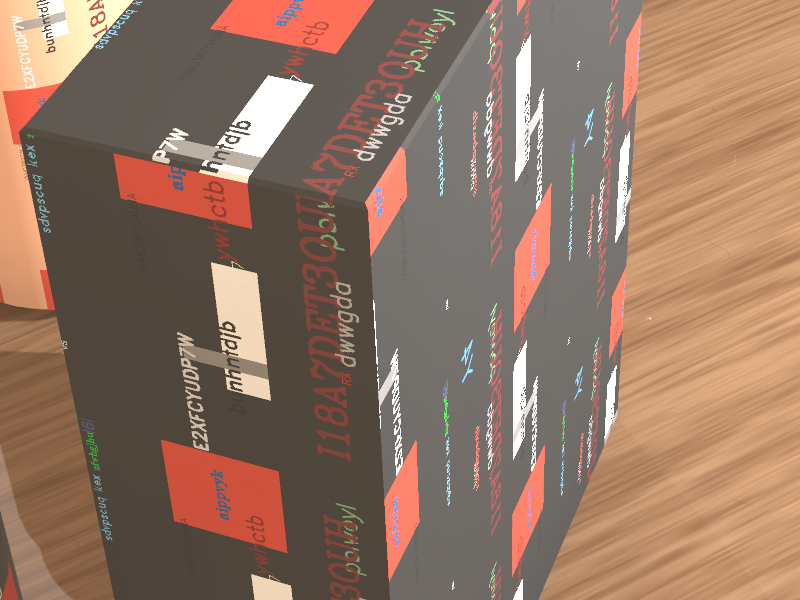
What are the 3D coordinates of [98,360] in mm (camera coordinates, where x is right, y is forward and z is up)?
(-55, 355, -11)

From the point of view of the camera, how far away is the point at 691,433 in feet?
1.808

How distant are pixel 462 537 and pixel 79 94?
137mm

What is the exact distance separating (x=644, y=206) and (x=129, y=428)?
0.298m

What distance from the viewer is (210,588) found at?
0.389 m

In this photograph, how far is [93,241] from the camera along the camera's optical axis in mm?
334

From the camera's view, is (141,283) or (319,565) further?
(319,565)

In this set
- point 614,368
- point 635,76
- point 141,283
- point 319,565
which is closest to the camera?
point 141,283

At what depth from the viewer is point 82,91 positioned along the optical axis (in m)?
0.330

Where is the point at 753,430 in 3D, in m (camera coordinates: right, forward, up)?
(0.101, 0.551, -0.037)

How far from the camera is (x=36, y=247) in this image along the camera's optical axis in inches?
22.59

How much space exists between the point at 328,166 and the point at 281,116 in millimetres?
16

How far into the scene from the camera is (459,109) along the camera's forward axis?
33.9 cm

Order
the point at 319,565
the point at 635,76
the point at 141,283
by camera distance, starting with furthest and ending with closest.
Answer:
the point at 635,76 > the point at 319,565 > the point at 141,283

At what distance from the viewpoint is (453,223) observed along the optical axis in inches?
13.86

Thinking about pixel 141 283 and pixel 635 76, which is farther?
pixel 635 76

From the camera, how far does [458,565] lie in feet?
1.361

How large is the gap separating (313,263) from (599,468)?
0.792ft

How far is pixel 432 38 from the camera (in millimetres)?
338

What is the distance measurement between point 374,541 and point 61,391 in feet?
0.768

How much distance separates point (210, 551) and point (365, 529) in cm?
3.9

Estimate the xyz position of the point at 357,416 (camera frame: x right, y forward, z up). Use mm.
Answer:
(-7, 338, -20)
